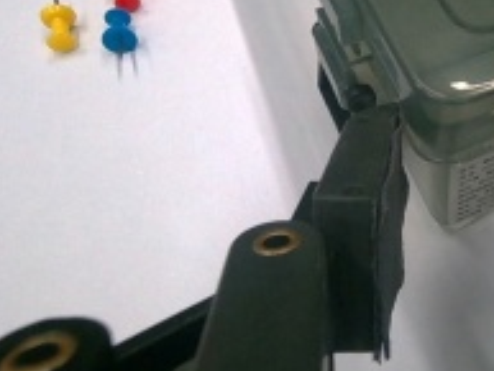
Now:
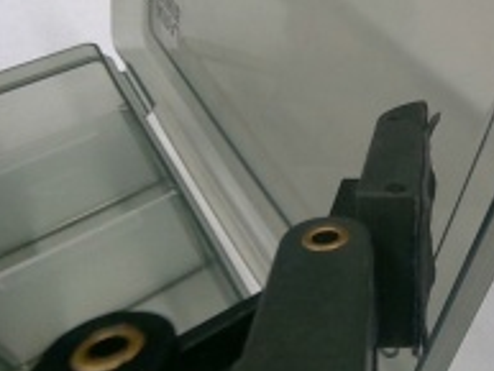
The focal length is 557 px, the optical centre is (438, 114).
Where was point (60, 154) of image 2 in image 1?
out of view
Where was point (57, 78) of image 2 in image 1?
out of view
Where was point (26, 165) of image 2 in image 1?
out of view
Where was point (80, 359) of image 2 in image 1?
on the gripper
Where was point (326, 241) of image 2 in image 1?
on the gripper
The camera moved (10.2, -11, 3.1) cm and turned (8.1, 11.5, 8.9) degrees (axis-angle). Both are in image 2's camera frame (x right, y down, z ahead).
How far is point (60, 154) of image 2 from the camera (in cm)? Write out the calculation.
Same point in image 1: out of view, so can't triangulate
Depth by eye ≈ 19.1 cm
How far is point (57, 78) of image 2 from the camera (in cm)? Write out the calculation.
Same point in image 1: out of view, so can't triangulate
Depth by eye ≈ 21.9 cm
